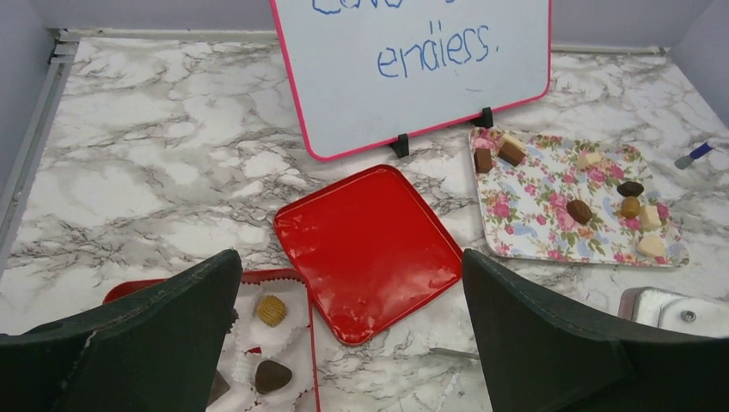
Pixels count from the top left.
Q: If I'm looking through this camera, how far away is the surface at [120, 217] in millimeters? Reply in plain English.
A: That's 425mm.
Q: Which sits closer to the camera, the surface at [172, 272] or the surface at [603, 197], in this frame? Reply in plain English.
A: The surface at [172, 272], I think.
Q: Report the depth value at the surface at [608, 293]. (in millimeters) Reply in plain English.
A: 475mm from the camera.
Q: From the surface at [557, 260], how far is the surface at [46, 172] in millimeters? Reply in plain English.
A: ~636mm
